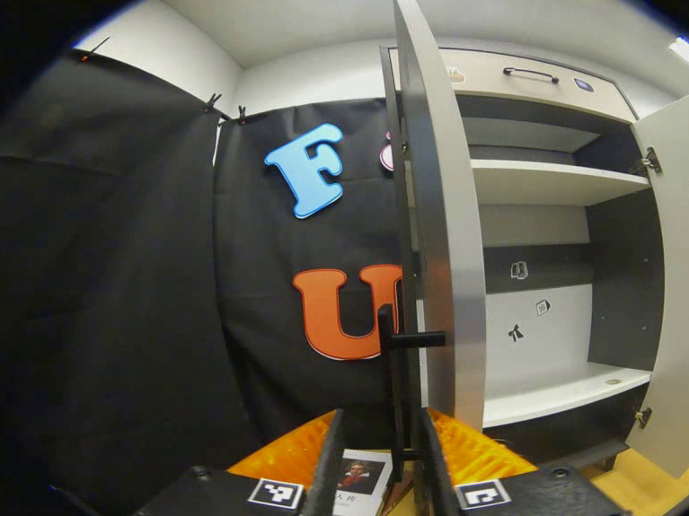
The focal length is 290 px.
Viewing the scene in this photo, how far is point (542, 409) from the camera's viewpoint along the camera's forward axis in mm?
317

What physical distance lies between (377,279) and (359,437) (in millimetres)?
565

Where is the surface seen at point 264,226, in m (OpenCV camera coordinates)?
(-0.240, -0.109, 0.837)

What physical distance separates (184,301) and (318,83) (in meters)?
1.24

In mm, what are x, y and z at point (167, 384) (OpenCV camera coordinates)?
(-458, 330, 552)

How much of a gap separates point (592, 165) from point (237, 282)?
1007 millimetres

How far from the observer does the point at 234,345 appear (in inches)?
30.84

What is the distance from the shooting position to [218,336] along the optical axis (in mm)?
749

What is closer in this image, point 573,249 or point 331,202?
point 573,249

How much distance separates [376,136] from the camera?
32.76 inches

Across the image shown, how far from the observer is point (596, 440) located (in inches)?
13.07

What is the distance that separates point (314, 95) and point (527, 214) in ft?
3.62

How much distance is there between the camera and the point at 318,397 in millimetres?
754

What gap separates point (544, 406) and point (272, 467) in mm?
474

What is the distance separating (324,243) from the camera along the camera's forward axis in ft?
2.63

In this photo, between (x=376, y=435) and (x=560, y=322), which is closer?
(x=560, y=322)

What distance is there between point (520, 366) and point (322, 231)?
2.153ft

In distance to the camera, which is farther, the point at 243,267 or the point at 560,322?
the point at 243,267

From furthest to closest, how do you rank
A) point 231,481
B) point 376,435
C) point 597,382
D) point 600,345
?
1. point 376,435
2. point 600,345
3. point 597,382
4. point 231,481

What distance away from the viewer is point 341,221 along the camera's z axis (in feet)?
2.64

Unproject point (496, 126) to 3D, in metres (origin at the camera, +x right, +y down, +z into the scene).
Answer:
(0.285, -0.310, 0.462)

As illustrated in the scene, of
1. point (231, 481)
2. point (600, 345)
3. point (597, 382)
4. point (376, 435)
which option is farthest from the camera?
point (376, 435)

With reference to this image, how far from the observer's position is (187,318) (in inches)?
26.32
